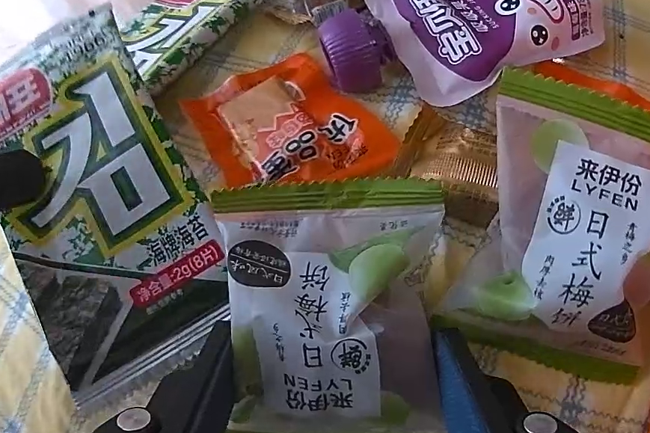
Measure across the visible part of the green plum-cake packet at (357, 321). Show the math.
True size ≈ 4.9 cm
Opposite edges: (232, 328), (425, 318)
Size in pixels = sqrt((425 - 232)^2 + (328 - 318)^2) = 193 px
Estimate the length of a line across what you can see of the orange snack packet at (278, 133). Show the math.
True size ≈ 5.9 cm
Opposite edges: (212, 157), (362, 104)
Size in pixels = sqrt((362 - 212)^2 + (157 - 104)^2) = 159 px
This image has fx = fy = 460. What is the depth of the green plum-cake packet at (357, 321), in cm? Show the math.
Distance from the camera = focal length * true size / size in pixels = 460 * 4.9 / 193 = 11.7 cm
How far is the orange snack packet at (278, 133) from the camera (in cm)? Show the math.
Distance from the camera = focal length * true size / size in pixels = 460 * 5.9 / 159 = 17.1 cm
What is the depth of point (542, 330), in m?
0.110
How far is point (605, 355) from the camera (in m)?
0.110
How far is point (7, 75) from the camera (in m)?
0.140
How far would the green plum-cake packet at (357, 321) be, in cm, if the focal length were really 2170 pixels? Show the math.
Distance from the camera = focal length * true size / size in pixels = 2170 * 4.9 / 193 = 55.1 cm
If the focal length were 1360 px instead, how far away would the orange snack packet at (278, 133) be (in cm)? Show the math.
Distance from the camera = focal length * true size / size in pixels = 1360 * 5.9 / 159 = 50.5 cm
